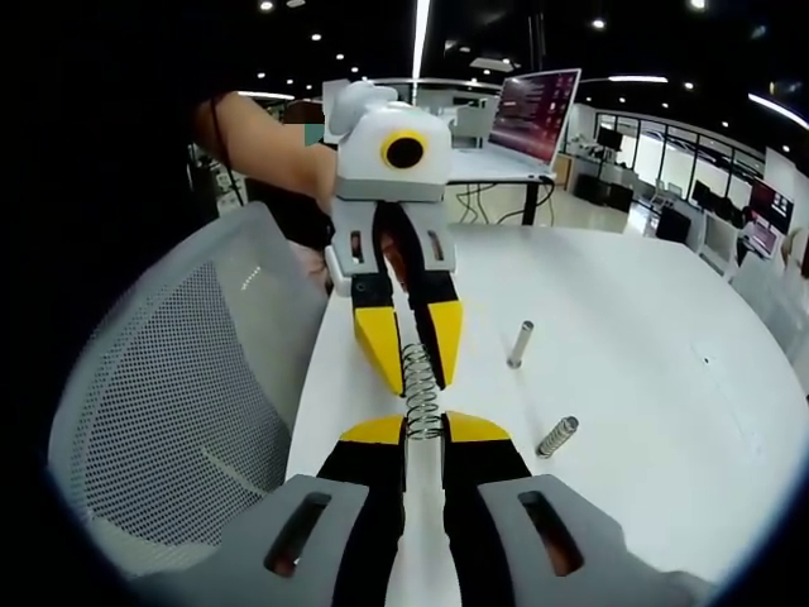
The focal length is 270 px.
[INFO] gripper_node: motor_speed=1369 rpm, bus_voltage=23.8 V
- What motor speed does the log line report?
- The log line reports a motor speed of 1369 rpm.
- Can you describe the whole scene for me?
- A wide-angle view looks over a white table where yellow-tipped grippers meet at a metal coil, with some small metal parts nearby. A grey mesh chair back is on the left, and a person's arm reaches in behind the far gripper. Beyond is an office with desks, screens, ceiling lights and large windows.
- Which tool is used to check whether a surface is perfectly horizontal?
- A spirit level.
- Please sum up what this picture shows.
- Yellow-tipped grippers are brought together around a metal coil above a white table in an office.
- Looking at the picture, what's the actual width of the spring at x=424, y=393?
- Best guess: 0.7in.
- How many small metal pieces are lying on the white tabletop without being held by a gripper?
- There are two small metal pieces lying loose on the tabletop.
